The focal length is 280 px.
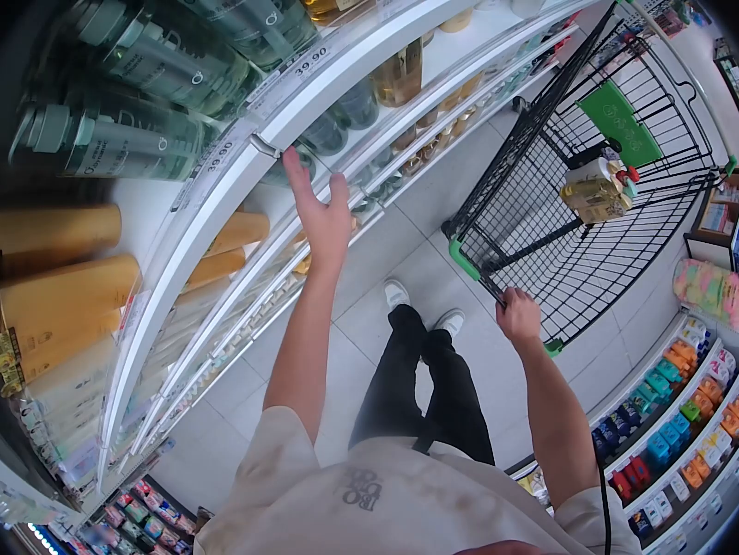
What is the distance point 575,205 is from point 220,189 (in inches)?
37.48

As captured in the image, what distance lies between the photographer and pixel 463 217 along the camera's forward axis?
74.4 cm

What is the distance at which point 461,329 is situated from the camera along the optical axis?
1.274m

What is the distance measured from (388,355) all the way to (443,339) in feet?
1.148

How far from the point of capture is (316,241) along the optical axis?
345 mm

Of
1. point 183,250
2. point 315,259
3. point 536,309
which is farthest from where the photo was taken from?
point 536,309

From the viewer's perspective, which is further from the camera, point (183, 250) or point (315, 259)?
point (315, 259)

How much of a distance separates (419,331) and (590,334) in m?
1.079

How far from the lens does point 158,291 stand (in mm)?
262

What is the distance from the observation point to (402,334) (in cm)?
112.9

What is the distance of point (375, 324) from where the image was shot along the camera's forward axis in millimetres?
1381

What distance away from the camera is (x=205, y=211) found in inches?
9.25

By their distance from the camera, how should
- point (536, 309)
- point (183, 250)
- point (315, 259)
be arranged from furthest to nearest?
point (536, 309)
point (315, 259)
point (183, 250)

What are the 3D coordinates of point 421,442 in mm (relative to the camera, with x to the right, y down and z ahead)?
(108, 337, 503)

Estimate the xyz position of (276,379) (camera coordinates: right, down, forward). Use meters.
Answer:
(-0.120, 0.132, 0.336)

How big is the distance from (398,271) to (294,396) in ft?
3.332

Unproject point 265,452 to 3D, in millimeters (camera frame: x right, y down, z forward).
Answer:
(-113, 191, 251)

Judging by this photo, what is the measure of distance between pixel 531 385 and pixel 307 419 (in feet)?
1.118

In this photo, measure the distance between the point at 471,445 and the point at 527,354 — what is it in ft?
0.800

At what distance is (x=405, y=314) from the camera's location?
1259 millimetres

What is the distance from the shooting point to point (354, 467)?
24.1 cm

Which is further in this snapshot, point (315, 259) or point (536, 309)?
point (536, 309)
